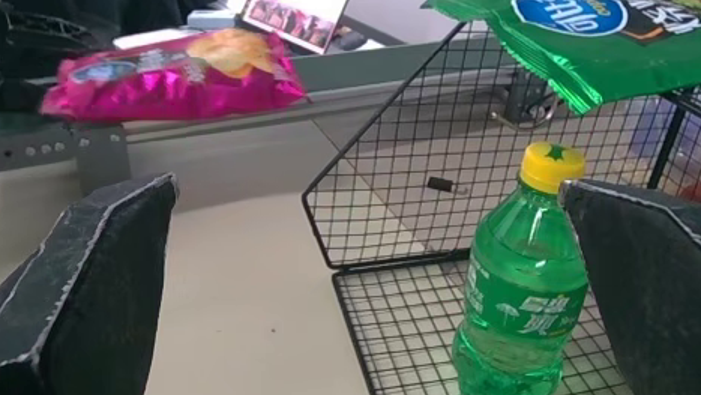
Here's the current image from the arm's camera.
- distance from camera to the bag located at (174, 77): 46 cm
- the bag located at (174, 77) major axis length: 20 cm
